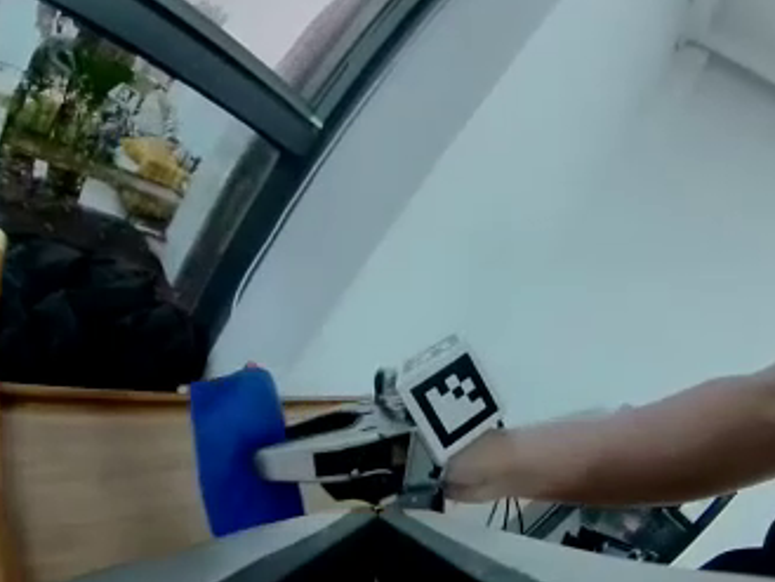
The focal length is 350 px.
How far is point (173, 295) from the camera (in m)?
0.90
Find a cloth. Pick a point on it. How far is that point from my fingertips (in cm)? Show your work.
Where the fingertips would meet: at (389, 503), depth ~ 11.0 cm
Cloth: at (227, 446), depth ~ 26.0 cm
Ahead = object depth - fingertip depth = 26.0 - 11.0 = 15.0 cm
Right of the fingertips ~ -11.5 cm
Down from the fingertips ~ 3.0 cm
Distance = sqrt(ahead**2 + right**2 + down**2) = sqrt(15.0**2 + (-11.5)**2 + 3.0**2) = 19.1 cm
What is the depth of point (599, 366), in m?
1.20
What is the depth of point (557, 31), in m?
0.52
